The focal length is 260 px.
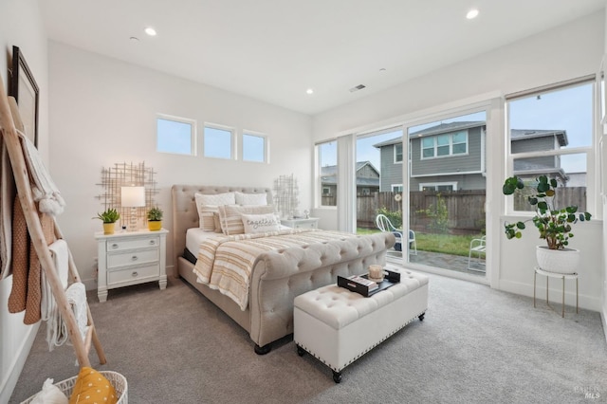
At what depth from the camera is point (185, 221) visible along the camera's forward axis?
146 inches

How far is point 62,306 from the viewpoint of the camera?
3.95ft

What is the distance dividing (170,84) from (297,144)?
2.47 metres

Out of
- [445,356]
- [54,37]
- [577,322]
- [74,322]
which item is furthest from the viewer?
[54,37]

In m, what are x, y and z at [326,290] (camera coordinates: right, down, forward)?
(0.17, 0.66, 1.93)

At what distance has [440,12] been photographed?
2523 mm

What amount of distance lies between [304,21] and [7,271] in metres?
2.96

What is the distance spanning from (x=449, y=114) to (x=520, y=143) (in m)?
0.93

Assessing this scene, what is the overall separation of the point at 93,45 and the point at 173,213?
2206mm

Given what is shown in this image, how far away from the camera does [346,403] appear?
1.41 meters

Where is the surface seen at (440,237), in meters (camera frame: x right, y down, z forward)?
(2.05, 0.53, 3.85)

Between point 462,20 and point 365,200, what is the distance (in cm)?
289

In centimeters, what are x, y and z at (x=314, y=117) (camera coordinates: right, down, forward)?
(24, -184, 560)

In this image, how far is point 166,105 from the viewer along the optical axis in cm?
372

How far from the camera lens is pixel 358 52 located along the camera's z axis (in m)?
3.23

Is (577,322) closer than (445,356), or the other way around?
(445,356)

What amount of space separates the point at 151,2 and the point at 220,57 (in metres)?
1.00

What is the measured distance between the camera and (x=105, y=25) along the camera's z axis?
269 centimetres

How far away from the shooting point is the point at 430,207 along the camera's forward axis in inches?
155

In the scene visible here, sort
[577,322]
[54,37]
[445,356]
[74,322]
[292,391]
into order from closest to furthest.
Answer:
[74,322]
[292,391]
[445,356]
[577,322]
[54,37]

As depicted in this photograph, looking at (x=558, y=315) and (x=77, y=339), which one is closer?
(x=77, y=339)

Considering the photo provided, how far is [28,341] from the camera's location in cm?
189
